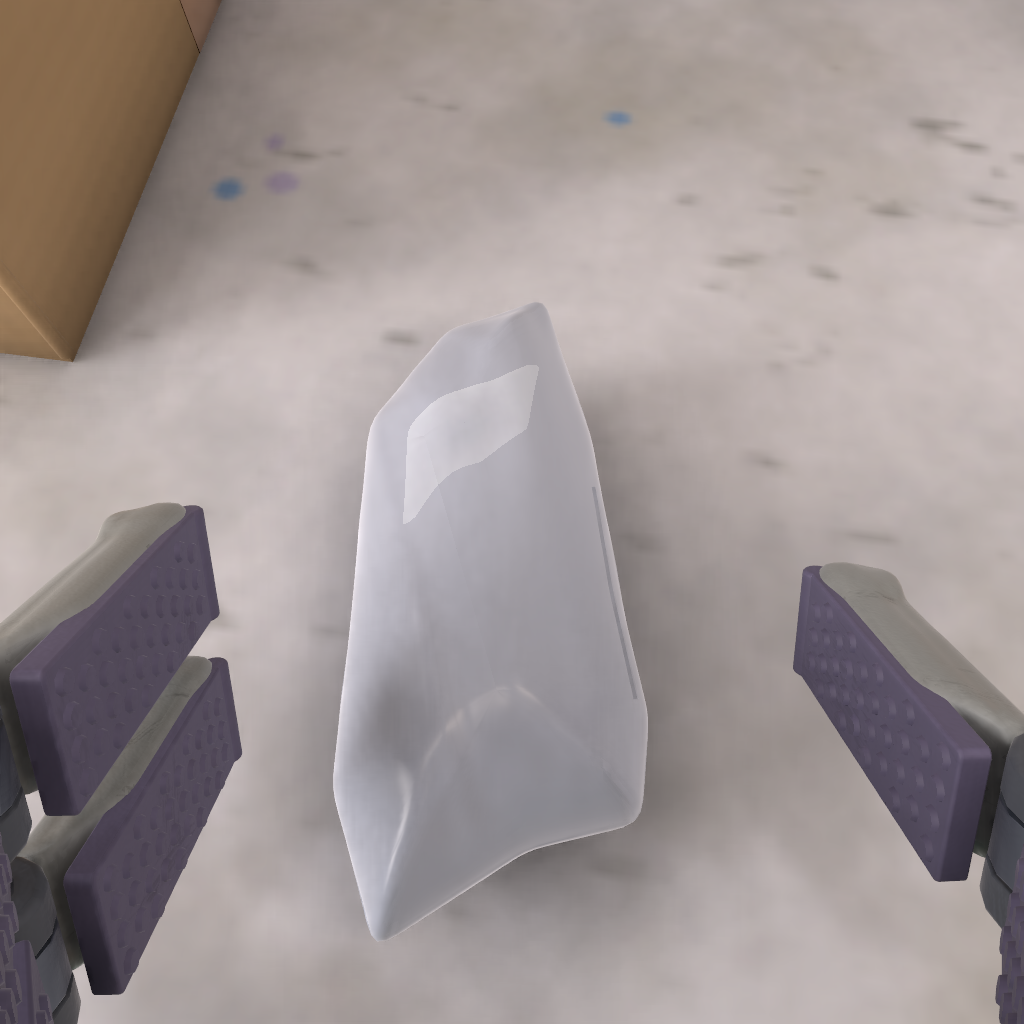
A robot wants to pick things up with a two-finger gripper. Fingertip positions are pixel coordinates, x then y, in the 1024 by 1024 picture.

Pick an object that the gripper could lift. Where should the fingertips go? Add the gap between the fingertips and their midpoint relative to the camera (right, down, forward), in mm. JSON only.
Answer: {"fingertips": [[298, 617], [661, 563]], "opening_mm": 79, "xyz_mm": [-6, 17, 192]}

